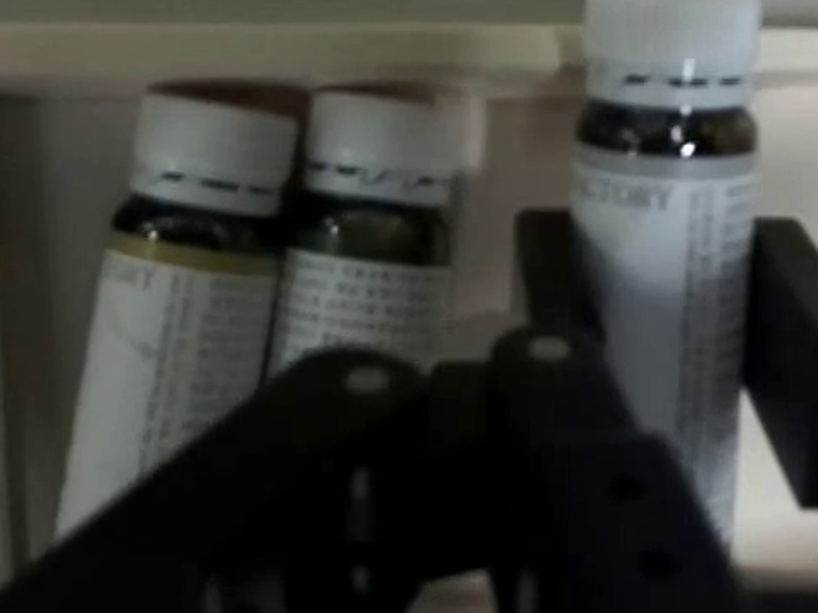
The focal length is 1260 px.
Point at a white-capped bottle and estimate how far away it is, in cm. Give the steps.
Location: (667, 205)
Edge pixels: (582, 257), (745, 268)
Size in the image = √((745 − 582)² + (268 − 257)²) = 163 px
Real size ≈ 2.0 cm
Depth = focal length × real size / size in the image = 1260 × 2.0 / 163 = 15.5 cm
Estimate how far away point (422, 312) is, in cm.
17.2
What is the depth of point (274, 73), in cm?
16.7
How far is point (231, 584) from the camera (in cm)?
9.5
